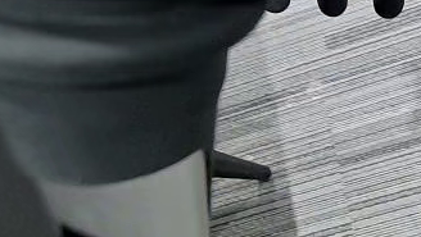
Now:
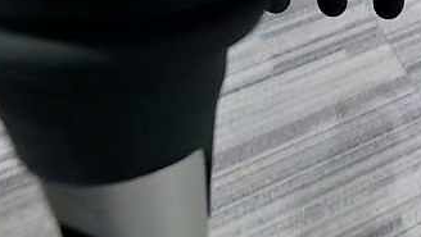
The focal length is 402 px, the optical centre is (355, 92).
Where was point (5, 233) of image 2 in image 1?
hidden
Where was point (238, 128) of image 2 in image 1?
hidden
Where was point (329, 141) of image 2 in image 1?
out of view
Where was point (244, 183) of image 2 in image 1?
[393, 52]
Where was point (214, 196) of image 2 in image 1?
[366, 60]
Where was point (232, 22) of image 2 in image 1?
on the gripper
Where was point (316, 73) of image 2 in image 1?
out of view
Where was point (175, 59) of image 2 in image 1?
on the gripper
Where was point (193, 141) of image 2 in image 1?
on the gripper
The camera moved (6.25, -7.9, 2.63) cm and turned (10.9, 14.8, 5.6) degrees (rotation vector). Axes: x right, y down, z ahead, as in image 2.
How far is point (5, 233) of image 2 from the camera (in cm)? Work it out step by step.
Same point in image 1: hidden, so can't triangulate
Estimated depth: about 59.4 cm
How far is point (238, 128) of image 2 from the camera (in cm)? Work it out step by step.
Same point in image 1: hidden, so can't triangulate
Estimated depth: about 66.3 cm
